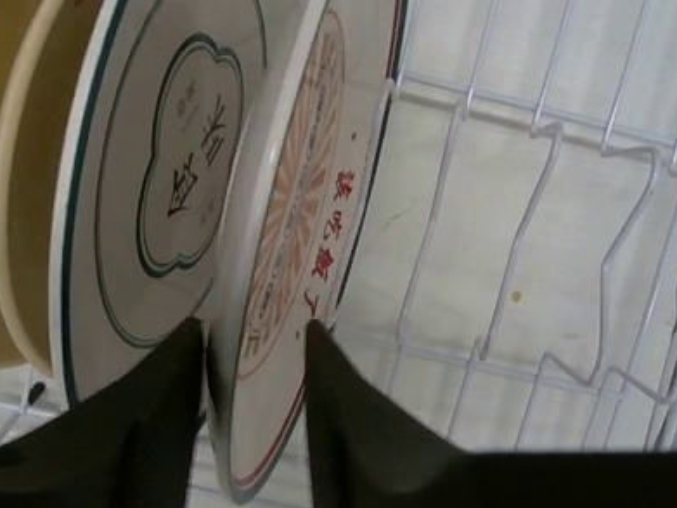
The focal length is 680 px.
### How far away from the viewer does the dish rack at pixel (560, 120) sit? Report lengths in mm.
312 mm from the camera.

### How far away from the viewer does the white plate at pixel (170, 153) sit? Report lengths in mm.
185 mm from the camera.

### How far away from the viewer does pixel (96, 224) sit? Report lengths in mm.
150 mm from the camera.

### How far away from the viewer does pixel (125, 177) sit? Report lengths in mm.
163 mm from the camera.

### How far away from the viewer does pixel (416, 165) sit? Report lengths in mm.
306 mm from the camera.

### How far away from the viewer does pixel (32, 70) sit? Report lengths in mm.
144 mm from the camera.

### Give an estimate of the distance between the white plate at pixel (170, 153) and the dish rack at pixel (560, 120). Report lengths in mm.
My estimate is 196 mm.

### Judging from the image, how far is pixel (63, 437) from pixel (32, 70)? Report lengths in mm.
95 mm or so.

